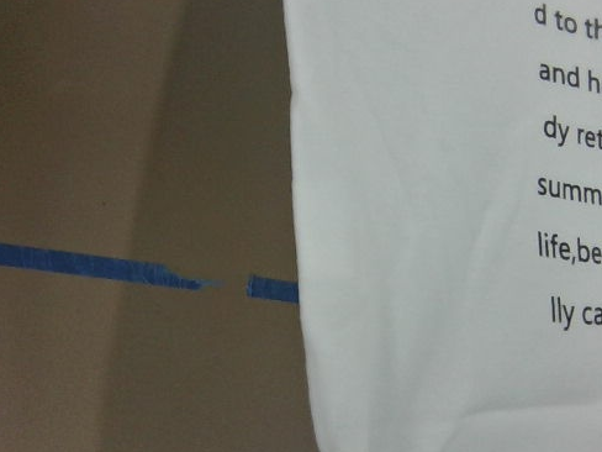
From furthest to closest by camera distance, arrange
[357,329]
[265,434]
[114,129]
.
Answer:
1. [265,434]
2. [114,129]
3. [357,329]

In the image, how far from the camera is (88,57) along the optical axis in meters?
0.241

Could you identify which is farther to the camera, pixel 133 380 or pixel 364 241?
pixel 133 380

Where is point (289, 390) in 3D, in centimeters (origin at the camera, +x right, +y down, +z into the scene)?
(-0.5, 7.8, 27.6)

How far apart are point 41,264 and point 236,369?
98mm

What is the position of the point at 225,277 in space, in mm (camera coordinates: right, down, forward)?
(-35, 23, 263)

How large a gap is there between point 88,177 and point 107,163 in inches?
0.41

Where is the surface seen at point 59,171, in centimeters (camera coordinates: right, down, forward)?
(-10.4, -2.4, 24.9)

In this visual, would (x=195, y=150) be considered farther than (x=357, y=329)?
Yes

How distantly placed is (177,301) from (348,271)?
10.3cm

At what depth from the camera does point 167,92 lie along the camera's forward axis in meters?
0.247

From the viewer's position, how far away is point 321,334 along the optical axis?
0.579 ft

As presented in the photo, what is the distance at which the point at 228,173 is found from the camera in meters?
0.256

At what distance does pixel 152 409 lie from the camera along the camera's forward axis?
10.46 inches

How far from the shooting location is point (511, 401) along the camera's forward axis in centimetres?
22.3

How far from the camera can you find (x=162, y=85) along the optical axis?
24.6cm

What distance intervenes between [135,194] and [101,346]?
69 millimetres

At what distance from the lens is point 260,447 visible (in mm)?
277

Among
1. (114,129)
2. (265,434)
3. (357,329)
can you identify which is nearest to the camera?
(357,329)

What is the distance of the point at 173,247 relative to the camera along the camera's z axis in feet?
0.850

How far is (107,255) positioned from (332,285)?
0.120 m

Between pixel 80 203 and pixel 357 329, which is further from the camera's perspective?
pixel 80 203
